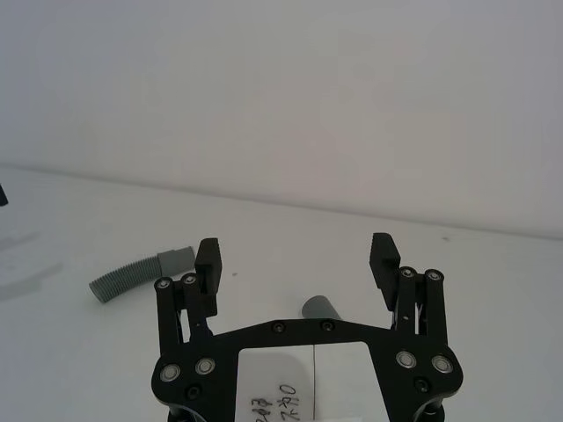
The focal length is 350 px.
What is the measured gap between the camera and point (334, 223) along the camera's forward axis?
1.469 ft

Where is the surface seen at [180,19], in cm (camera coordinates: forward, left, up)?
(36.8, 11.0, 20.5)

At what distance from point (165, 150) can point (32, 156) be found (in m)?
0.228

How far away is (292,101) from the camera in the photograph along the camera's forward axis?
0.396 meters

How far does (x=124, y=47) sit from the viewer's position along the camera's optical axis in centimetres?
39.8

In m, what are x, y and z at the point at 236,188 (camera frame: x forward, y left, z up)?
(0.484, 0.066, 0.031)

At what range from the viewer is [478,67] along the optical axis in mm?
339

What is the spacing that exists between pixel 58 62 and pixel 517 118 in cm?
53.6

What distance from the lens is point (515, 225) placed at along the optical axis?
16.93 inches

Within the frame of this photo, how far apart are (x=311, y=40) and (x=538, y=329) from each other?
359 millimetres

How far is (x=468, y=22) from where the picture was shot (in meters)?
0.320

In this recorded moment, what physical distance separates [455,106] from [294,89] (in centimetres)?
17.4

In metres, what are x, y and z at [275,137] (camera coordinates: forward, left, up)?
(0.428, 0.009, 0.091)

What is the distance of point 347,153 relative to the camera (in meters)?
0.421

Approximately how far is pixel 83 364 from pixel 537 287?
44.6 cm

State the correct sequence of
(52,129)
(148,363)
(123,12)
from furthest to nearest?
(52,129) > (123,12) > (148,363)

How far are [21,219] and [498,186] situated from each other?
0.582 m

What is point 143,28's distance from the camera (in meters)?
0.381

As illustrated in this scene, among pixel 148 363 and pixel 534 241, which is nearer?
pixel 148 363

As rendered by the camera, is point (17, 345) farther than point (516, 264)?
No

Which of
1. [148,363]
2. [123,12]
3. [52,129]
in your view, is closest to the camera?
[148,363]

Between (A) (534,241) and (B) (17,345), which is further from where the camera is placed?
(A) (534,241)

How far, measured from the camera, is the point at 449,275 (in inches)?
14.82
